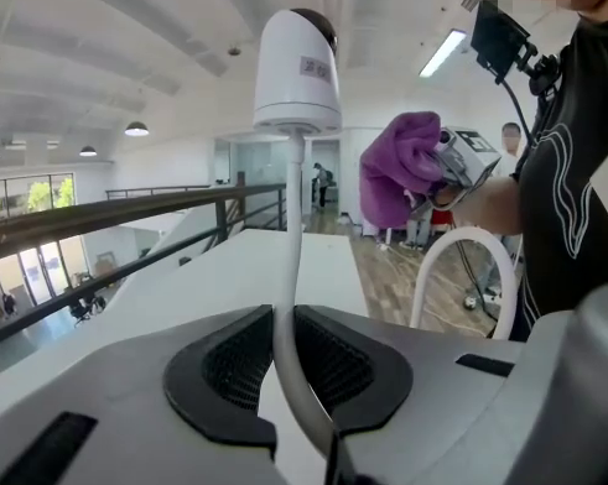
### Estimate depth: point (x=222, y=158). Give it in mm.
The depth is 5657 mm.

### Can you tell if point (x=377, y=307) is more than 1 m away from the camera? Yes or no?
yes

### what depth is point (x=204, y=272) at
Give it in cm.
60.6 cm or so.

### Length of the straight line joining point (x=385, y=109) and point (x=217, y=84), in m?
Estimated: 4.239 m.

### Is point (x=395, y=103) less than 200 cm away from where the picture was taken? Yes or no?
no

